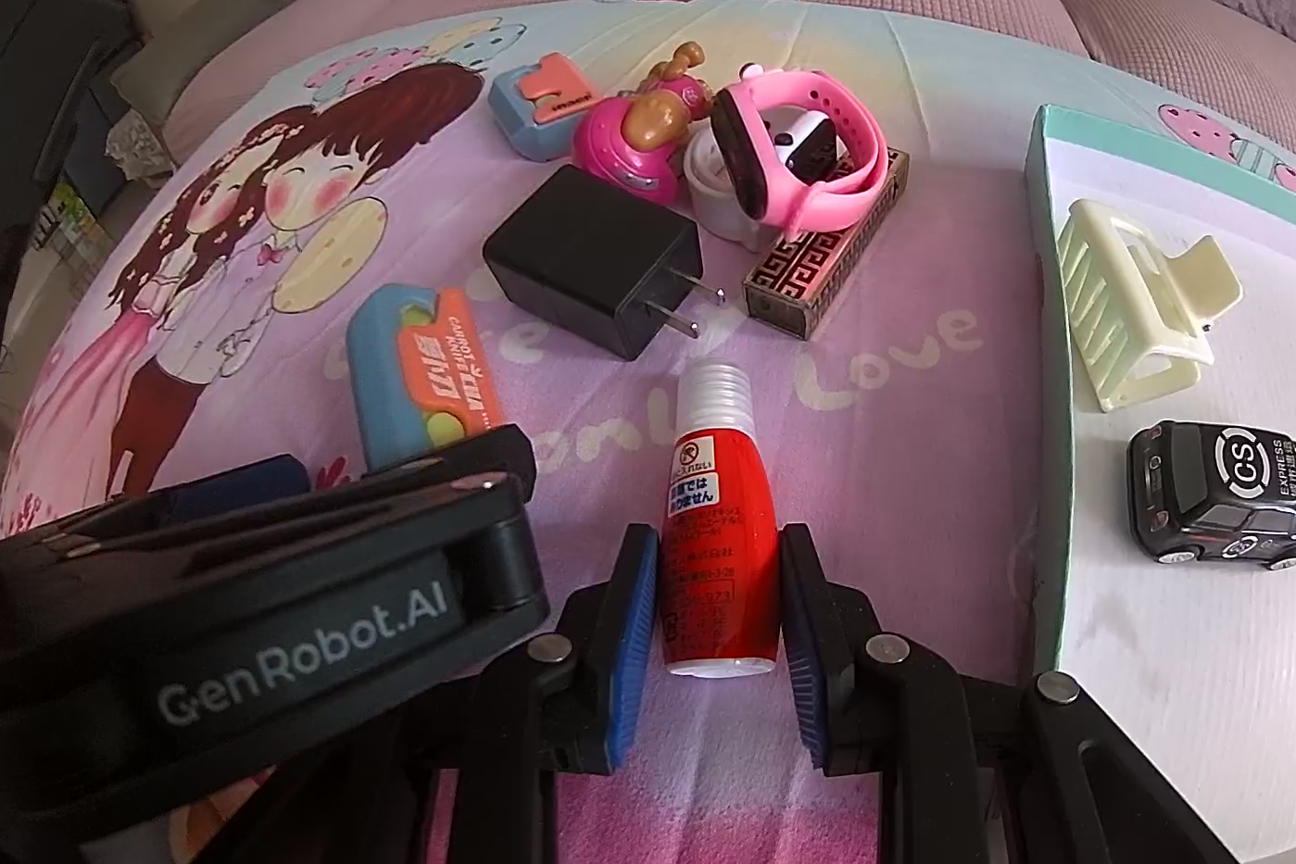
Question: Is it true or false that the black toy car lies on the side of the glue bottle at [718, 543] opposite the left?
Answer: true

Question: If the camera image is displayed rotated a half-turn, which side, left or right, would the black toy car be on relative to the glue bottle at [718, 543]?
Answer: left

